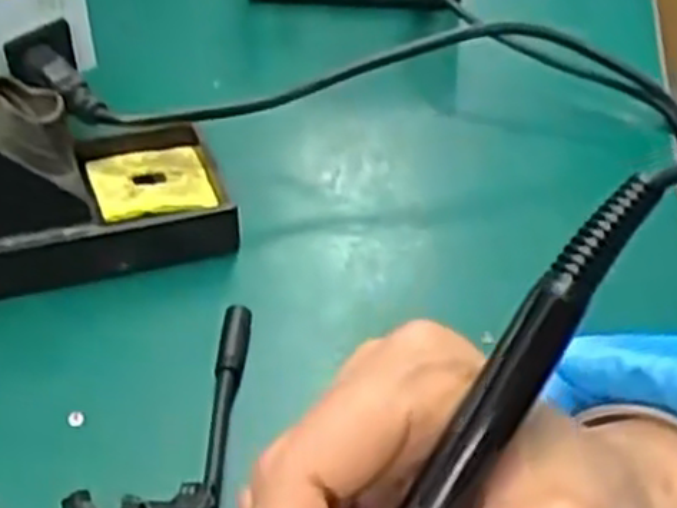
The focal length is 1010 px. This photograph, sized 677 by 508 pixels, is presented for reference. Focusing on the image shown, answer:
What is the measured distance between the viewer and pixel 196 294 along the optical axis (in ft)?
1.35

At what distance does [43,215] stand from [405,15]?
31.2 cm

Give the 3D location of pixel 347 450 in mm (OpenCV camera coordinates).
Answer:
(2, 42, 217)

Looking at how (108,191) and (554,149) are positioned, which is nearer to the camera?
(108,191)

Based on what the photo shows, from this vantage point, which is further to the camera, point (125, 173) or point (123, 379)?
point (125, 173)

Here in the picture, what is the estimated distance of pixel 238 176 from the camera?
46.0cm

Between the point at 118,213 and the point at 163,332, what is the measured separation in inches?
2.38

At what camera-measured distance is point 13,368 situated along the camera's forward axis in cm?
38.3

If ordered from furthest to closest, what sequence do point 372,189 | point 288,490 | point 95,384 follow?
1. point 372,189
2. point 95,384
3. point 288,490

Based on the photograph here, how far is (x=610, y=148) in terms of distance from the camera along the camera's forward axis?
525 mm

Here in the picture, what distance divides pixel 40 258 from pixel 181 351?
0.07 m

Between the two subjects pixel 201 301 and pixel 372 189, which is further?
pixel 372 189

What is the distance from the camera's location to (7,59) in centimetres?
44.6

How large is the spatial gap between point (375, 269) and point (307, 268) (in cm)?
3.0

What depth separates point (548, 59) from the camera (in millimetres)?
534

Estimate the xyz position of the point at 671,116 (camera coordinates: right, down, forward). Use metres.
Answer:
(0.173, -0.072, 0.535)

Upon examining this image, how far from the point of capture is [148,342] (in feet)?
1.29

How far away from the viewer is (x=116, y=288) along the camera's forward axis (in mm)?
413

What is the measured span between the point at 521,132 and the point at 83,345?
10.11 inches

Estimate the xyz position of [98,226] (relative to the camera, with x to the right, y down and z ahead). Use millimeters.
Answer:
(-98, -11, 407)

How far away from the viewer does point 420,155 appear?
1.662 ft

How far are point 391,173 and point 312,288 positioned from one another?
0.315 feet

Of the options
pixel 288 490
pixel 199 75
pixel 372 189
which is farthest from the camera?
pixel 199 75
